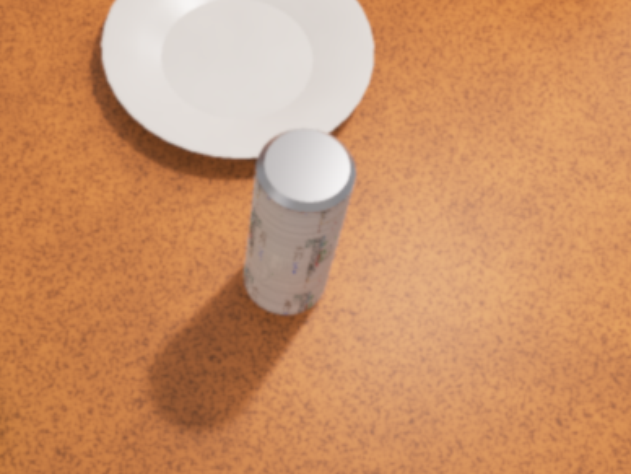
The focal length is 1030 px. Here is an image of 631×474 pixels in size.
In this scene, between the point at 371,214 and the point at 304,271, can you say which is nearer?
the point at 304,271

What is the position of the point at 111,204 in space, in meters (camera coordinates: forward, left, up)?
(0.676, 0.135, 0.022)

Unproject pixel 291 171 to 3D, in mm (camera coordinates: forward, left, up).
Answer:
(545, 13, 34)

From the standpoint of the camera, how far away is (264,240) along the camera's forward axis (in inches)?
22.79

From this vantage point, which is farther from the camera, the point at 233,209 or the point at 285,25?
the point at 285,25

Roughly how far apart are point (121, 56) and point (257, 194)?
22.2 centimetres

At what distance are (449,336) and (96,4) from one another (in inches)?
13.95

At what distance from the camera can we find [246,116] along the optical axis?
2.356 ft

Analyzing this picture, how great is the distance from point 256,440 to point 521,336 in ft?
0.597

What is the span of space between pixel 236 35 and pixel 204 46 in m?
0.026

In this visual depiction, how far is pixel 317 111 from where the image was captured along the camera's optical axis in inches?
28.19

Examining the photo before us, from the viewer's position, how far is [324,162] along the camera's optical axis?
0.550 meters

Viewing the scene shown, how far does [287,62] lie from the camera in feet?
2.443

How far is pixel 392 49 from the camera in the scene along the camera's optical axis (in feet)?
2.512

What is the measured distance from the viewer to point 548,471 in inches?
24.48

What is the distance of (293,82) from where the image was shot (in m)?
0.737

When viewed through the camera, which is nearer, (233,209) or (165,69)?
(233,209)
